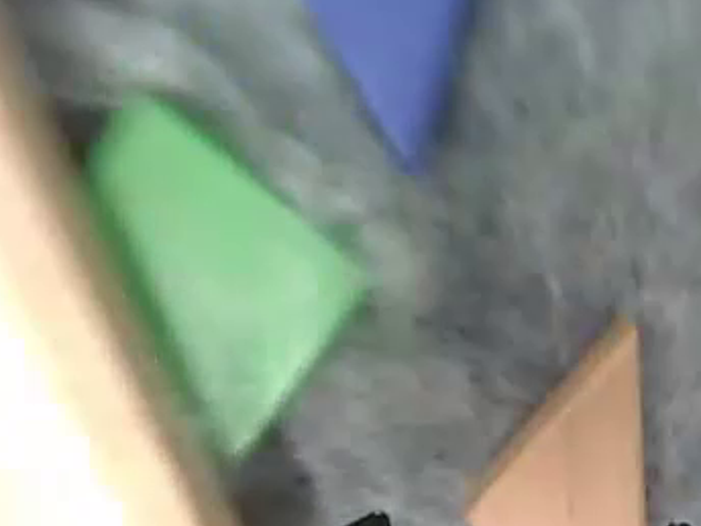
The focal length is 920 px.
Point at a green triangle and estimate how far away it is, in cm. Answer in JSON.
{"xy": [241, 292], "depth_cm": 11.6}
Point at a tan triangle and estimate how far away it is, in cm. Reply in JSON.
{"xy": [559, 496], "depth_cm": 12.8}
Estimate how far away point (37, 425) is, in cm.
13.1
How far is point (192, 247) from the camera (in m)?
0.114
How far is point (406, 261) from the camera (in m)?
0.121
